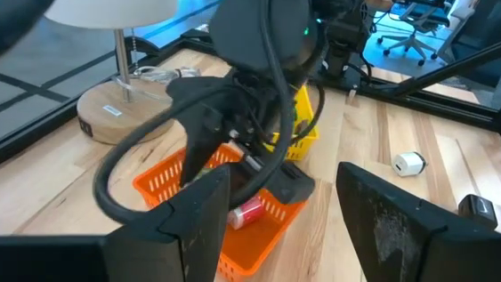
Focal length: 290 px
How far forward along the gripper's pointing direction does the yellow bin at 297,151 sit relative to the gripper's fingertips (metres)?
0.286 metres
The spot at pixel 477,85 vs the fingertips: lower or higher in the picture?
Higher
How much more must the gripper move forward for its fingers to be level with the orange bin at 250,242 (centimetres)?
15.7 centimetres
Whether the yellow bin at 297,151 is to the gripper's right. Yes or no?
Yes
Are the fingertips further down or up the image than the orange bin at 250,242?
Up
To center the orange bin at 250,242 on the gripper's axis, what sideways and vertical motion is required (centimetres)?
Left: 2.2 centimetres; down: 17.5 centimetres
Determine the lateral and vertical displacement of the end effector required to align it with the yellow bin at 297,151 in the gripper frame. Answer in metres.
Right: 0.042 metres; down: 0.125 metres
